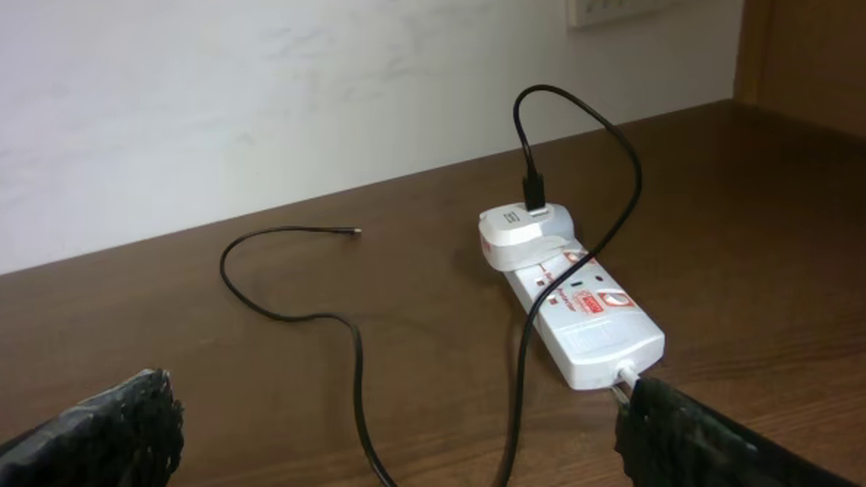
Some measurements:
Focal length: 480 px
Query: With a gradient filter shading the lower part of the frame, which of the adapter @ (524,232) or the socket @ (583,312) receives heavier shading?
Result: The socket.
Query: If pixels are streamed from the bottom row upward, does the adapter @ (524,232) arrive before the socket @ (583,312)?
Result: No.
